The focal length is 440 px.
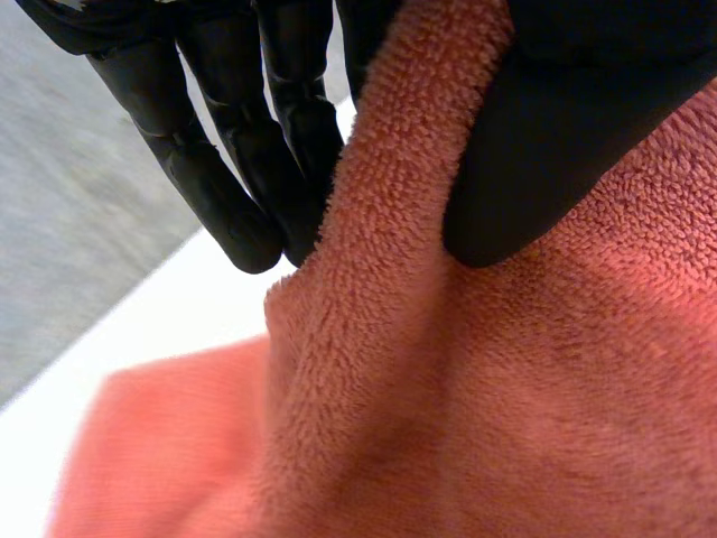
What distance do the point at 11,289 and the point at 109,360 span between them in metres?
0.128

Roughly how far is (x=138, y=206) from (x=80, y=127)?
101mm

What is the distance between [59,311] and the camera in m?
0.477

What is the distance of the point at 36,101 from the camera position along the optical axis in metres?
0.447

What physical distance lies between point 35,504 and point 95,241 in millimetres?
277

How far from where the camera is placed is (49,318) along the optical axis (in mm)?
472

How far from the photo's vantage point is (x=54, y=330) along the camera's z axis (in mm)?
476

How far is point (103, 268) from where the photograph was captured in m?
0.501

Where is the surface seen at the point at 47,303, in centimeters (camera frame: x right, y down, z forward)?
(-33.6, 3.3, 46.9)

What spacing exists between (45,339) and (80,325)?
0.034 meters

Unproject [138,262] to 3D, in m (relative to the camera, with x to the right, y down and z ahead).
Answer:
(-0.266, -0.012, 0.526)

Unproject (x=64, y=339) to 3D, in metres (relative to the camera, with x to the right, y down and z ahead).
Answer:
(-0.327, 0.073, 0.482)

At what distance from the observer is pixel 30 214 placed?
0.452m

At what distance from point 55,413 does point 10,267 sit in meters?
0.159

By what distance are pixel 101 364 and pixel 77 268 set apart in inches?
4.71

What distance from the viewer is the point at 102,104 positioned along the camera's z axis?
1.595 ft

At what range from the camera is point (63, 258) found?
18.70 inches

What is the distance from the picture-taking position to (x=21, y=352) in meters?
0.459
